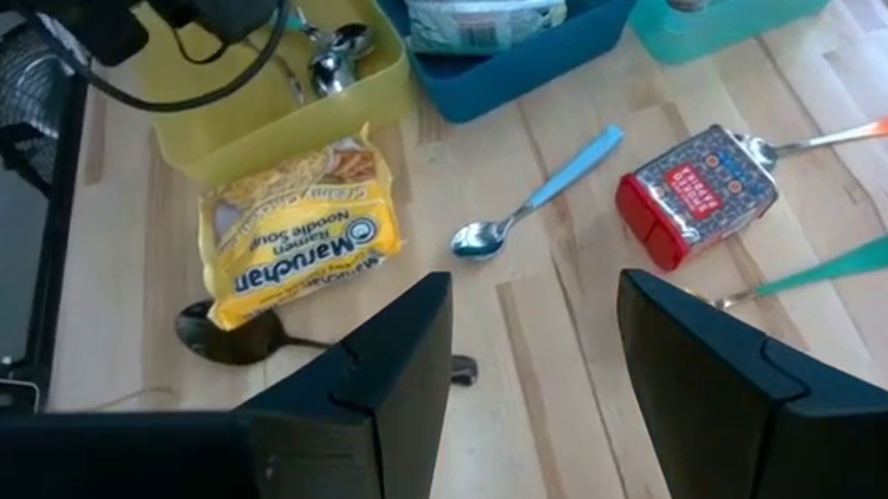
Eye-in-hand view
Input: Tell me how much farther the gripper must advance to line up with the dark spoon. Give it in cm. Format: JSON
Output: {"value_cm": 20.9}
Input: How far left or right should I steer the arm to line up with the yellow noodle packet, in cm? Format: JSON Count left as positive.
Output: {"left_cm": 14.0}
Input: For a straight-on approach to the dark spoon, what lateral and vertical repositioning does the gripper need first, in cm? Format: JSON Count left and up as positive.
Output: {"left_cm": 18.0, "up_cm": -14.8}
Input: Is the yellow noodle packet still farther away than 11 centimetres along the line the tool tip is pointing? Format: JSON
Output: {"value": true}
